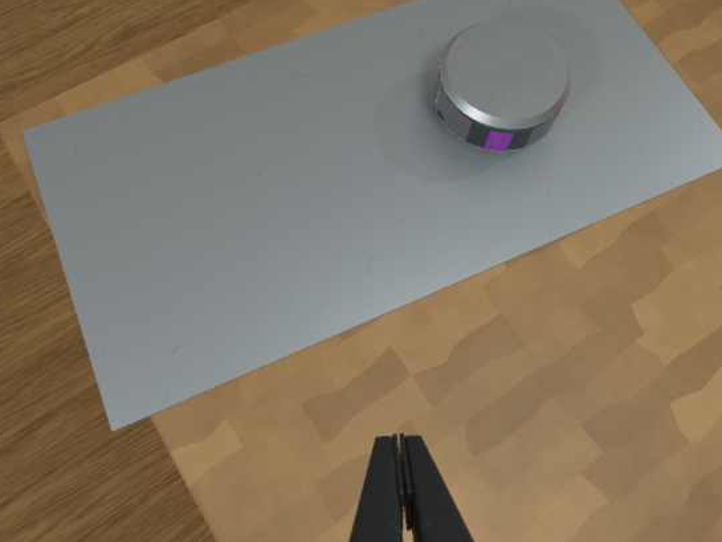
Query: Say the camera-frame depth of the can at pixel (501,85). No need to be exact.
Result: About 0.40 m
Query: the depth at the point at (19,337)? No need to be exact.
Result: About 1.28 m
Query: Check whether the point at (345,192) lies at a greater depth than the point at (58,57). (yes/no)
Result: No
